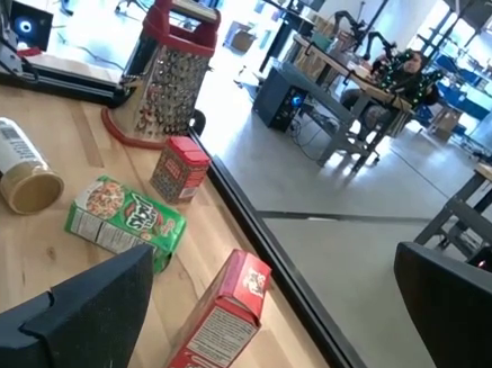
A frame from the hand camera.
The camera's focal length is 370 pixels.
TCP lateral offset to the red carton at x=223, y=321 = left: 3.1cm
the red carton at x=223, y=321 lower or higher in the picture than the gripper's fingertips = lower
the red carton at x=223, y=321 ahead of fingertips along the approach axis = 13.7cm
